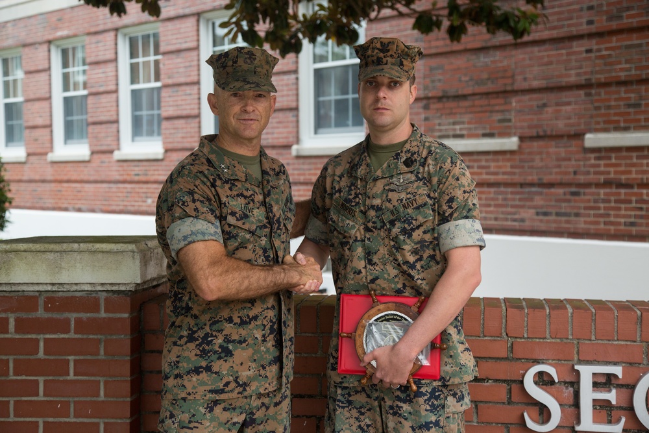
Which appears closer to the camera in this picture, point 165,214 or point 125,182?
point 165,214

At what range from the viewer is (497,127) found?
7320 mm

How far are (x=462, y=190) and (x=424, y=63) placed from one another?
20.4 feet

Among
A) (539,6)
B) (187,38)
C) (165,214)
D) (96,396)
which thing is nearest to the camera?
(165,214)

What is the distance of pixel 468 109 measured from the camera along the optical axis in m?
7.49

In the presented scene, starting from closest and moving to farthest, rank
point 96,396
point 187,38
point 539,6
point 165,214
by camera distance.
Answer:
point 165,214
point 96,396
point 539,6
point 187,38

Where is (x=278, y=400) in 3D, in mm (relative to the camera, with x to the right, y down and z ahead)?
(-161, 647, 2094)

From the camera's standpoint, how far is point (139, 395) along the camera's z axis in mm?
2486

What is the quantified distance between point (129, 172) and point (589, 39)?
7.91 metres

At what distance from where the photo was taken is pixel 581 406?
2.21 metres

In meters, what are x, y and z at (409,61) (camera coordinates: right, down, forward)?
(0.30, -0.55, 2.12)

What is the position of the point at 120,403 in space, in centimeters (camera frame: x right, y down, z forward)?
(-83, 76, 241)

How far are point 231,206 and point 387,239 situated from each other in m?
0.55

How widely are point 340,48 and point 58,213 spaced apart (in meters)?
6.95

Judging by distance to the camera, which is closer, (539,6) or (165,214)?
(165,214)

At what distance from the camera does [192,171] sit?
6.63 feet

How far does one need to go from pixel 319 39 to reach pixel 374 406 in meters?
7.62

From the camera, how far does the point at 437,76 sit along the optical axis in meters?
7.68

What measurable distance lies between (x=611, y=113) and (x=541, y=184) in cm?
108

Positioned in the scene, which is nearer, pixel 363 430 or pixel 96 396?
pixel 363 430

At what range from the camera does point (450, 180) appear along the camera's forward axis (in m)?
1.99

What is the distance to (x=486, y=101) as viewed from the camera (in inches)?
291

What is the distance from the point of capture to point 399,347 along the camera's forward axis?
1871 mm
